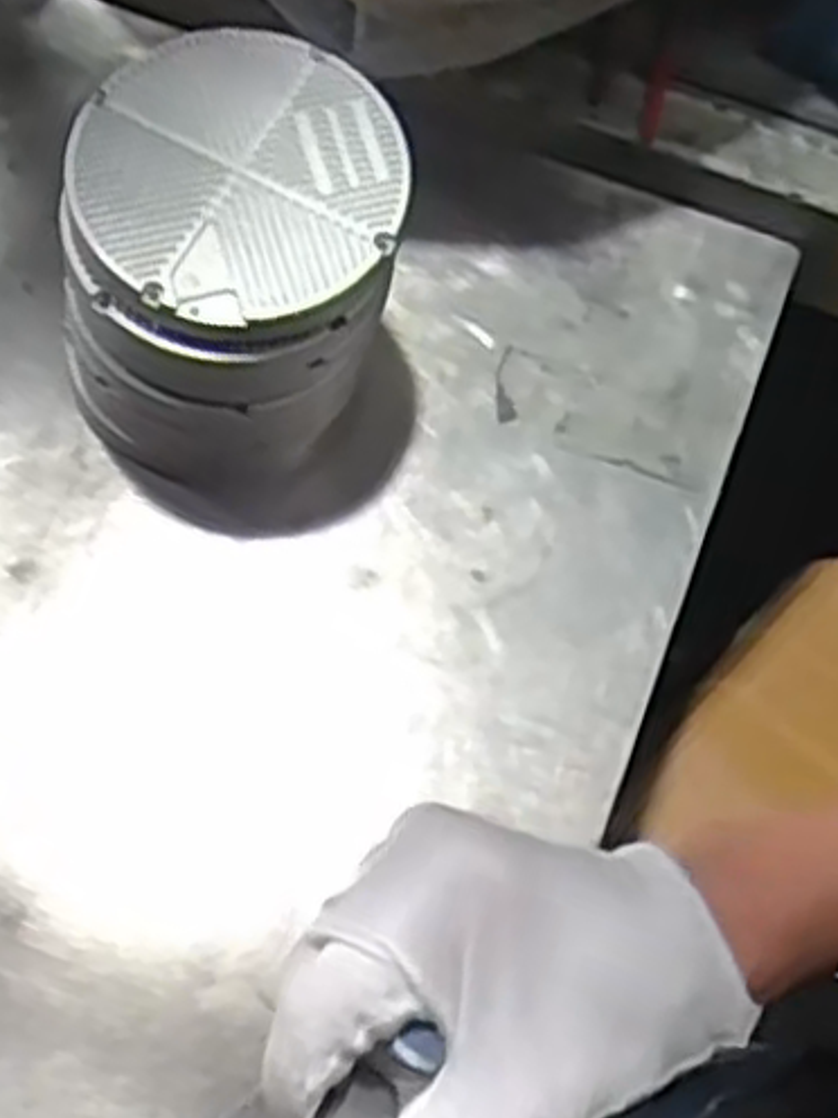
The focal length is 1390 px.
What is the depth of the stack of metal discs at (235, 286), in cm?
64.9
